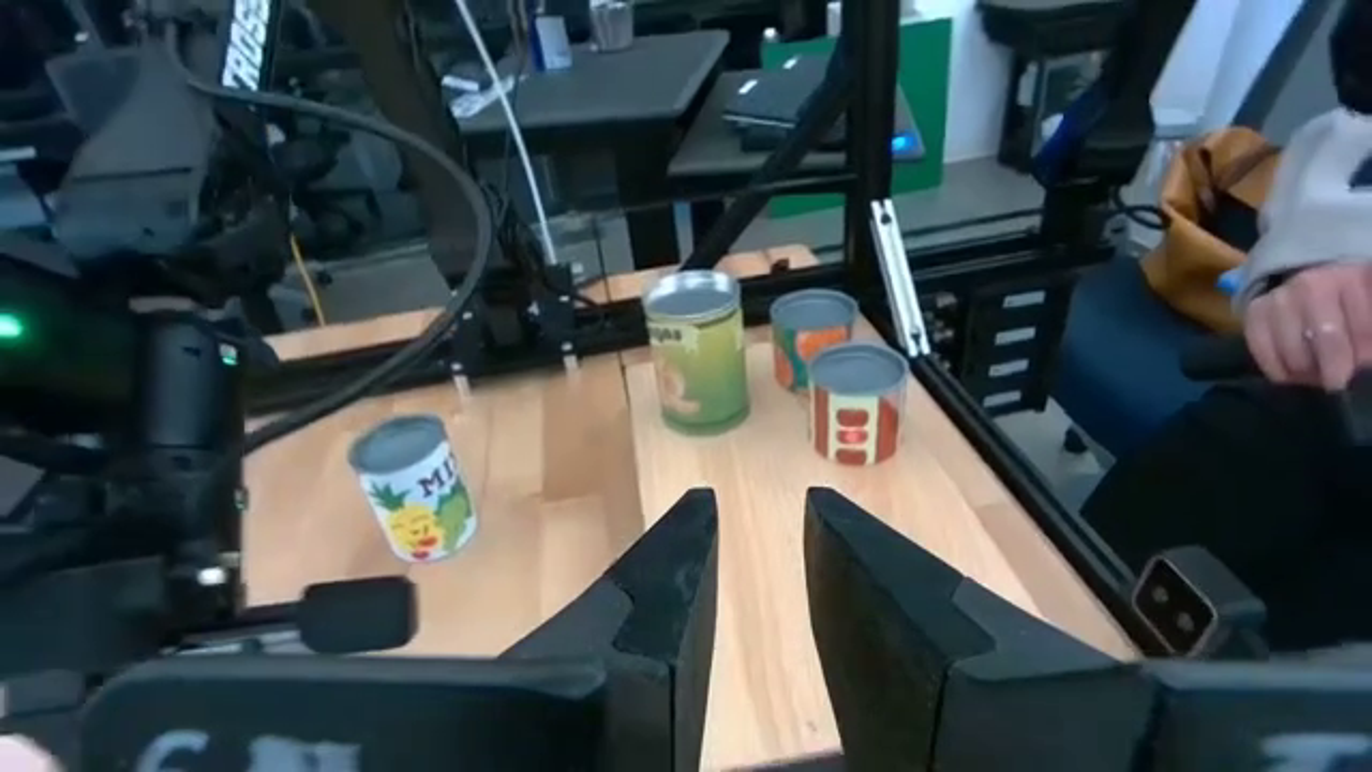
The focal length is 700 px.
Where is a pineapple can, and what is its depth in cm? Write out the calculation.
Pixel: (401, 459)
Edge pixels: (387, 420), (445, 556)
Apparent span = sqrt((445 - 387)^2 + (556 - 420)^2) = 148 px
Real span ≈ 10.4 cm
Depth = focal length * real span / apparent span = 700 * 10.4 / 148 = 49.2 cm
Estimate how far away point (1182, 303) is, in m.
1.12
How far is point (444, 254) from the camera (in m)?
0.59
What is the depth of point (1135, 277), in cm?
124.3
